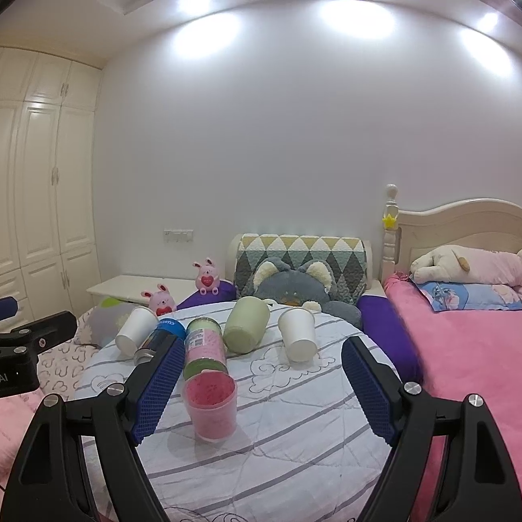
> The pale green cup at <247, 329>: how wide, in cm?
7.4 centimetres
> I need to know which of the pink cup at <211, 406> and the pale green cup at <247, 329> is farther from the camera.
the pale green cup
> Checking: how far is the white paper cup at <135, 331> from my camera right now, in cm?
40.6 centimetres
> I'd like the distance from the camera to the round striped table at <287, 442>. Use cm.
24.3 centimetres
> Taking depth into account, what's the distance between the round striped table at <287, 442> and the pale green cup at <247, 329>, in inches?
8.4 inches
